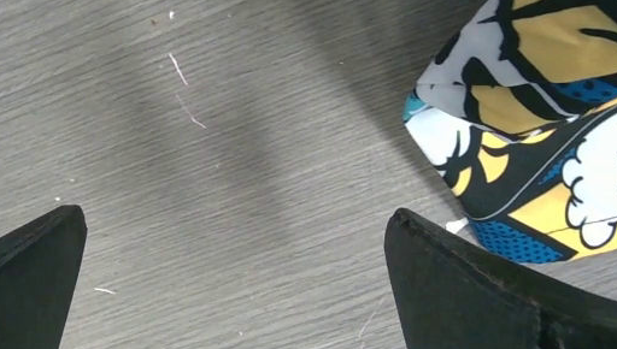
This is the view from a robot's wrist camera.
The distance separating the printed bag near (604,102) and the point at (134,344) is roughly 8.8 inches.
The distance separating the point at (518,148) and the point at (368,270) is roughly 3.4 inches.
The distance separating the point at (159,222) and the point at (135,158) is roughly 1.3 inches.
The distance separating the point at (25,194) and the point at (401,49) is roughly 7.5 inches.
As far as I can tell, the printed bag near (604,102) is 4.8 inches from the camera.
Measured from the camera, the point at (134,344) is 10.0 inches away.
